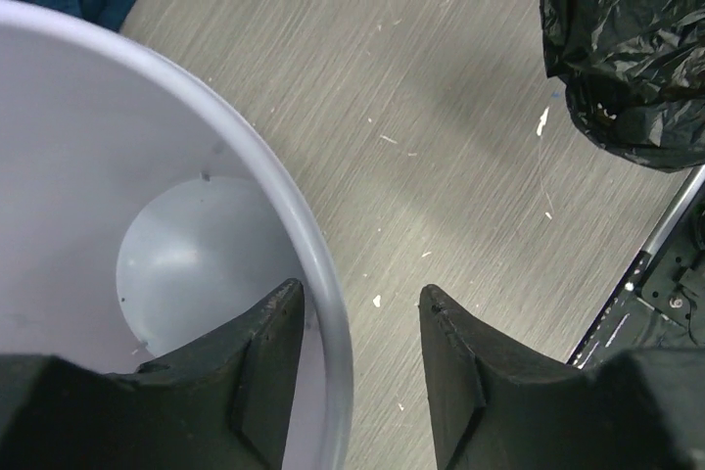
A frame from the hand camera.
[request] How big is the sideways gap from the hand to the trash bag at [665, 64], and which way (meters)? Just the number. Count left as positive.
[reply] -0.126
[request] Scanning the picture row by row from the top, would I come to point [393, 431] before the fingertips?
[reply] no
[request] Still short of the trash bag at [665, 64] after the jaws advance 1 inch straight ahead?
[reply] yes
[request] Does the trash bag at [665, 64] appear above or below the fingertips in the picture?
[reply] above
